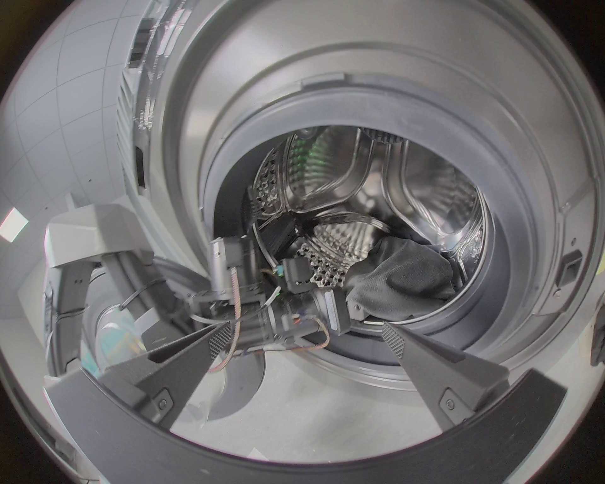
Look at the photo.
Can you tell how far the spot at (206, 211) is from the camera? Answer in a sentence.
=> The spot at (206, 211) lies at roughly 152 mm from the camera.
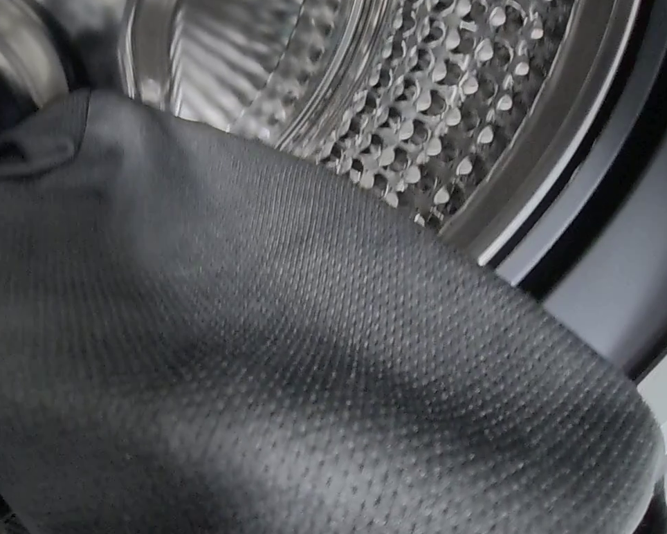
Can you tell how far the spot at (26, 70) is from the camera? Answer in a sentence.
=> The spot at (26, 70) lies at roughly 148 mm from the camera.
